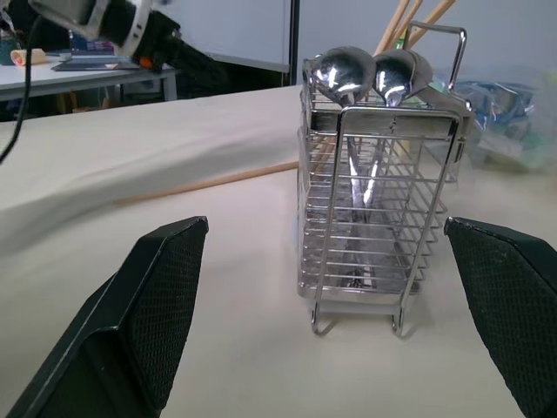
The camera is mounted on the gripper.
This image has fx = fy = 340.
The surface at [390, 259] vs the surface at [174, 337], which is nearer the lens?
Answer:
surface at [174, 337]
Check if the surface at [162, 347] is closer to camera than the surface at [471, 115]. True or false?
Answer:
True.
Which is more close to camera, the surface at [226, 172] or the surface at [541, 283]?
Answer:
surface at [541, 283]
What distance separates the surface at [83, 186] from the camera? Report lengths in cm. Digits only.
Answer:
39.8
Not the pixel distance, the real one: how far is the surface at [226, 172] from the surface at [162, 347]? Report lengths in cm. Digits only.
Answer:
38.5
